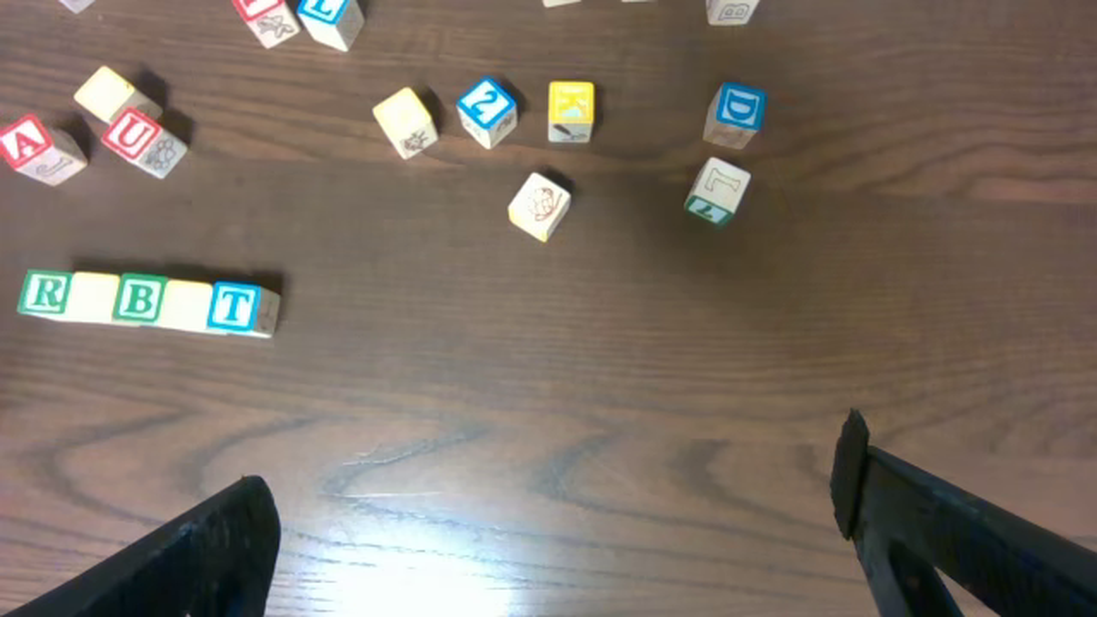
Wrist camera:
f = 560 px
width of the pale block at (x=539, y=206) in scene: 1.3 inches
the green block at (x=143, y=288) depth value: 13.8 inches
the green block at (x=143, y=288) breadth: 1.1 inches
